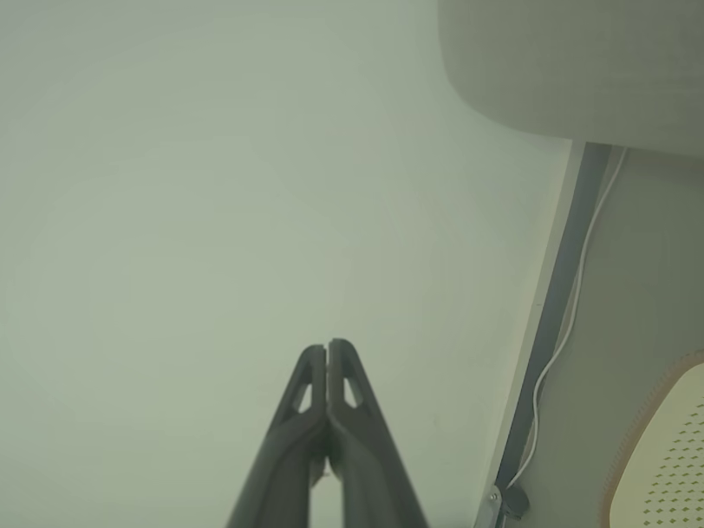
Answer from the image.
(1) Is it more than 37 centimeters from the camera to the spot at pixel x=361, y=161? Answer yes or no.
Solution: Yes.
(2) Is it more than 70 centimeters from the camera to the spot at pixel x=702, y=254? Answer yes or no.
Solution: No.
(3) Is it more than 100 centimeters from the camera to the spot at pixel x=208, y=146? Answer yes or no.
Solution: No.
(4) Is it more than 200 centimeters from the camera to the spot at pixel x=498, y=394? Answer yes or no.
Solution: No.
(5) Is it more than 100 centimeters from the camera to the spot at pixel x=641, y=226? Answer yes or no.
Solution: No.
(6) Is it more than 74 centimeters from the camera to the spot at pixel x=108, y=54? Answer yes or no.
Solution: No.
